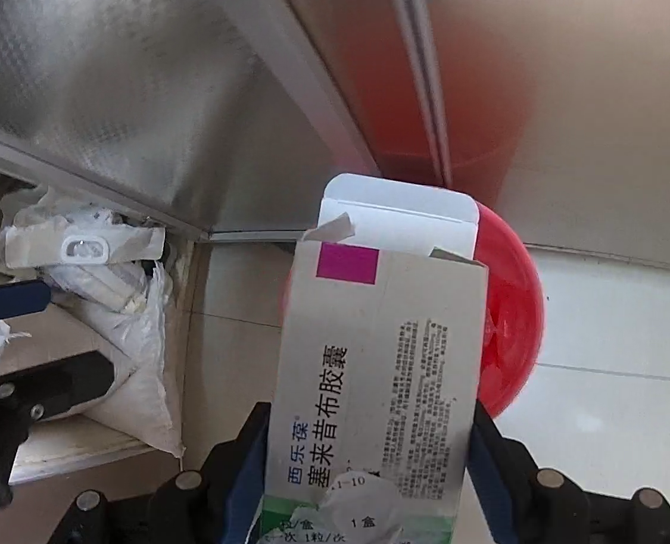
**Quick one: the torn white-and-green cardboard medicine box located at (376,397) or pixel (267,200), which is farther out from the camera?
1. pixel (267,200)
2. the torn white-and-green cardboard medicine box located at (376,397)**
1.

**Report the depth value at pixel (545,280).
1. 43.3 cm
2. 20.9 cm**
1.

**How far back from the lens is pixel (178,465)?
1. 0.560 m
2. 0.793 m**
1.

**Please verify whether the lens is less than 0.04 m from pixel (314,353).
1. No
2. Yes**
1.

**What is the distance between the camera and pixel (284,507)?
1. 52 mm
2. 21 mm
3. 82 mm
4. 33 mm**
3.

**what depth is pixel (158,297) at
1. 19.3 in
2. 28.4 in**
1.

